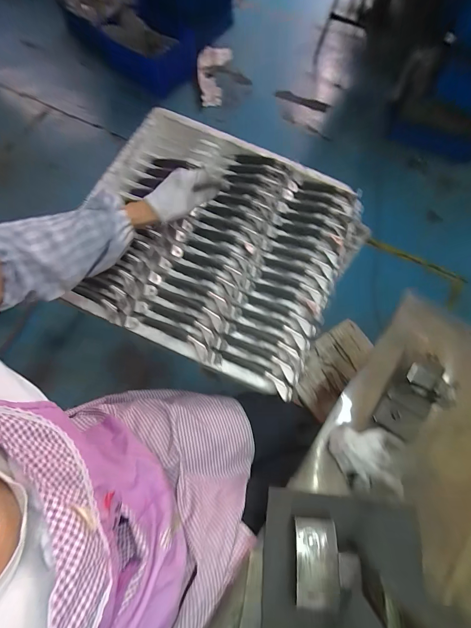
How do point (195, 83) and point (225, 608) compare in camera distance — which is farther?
point (195, 83)

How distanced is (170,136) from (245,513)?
2.747 feet

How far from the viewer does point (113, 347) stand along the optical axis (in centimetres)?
126.6

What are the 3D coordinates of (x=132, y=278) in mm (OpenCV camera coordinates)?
(-205, -71, 594)

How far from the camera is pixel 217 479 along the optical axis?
543 millimetres

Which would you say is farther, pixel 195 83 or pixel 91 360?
pixel 195 83

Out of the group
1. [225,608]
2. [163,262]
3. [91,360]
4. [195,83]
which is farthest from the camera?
[195,83]

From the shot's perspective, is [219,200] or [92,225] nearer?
[92,225]

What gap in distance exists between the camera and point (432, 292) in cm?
148.3

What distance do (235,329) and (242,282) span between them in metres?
0.102

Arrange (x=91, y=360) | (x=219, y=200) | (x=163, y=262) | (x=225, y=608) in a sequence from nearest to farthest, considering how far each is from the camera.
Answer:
(x=225, y=608) < (x=163, y=262) < (x=219, y=200) < (x=91, y=360)

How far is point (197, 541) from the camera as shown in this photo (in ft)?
1.433

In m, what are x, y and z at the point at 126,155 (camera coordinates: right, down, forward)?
(-0.264, -0.383, 0.719)

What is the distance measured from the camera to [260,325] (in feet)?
2.073

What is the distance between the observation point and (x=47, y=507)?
8.30 inches

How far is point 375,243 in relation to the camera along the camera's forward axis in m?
1.538

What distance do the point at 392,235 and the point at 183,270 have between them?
163.5 centimetres

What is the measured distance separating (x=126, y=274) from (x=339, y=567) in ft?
1.853

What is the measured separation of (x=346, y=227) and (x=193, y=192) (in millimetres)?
363

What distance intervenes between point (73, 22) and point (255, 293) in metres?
2.183

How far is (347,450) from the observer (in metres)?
0.405

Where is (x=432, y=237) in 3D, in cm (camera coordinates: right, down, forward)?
(115.8, -44.8, 174.6)

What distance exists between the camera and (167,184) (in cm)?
46.0
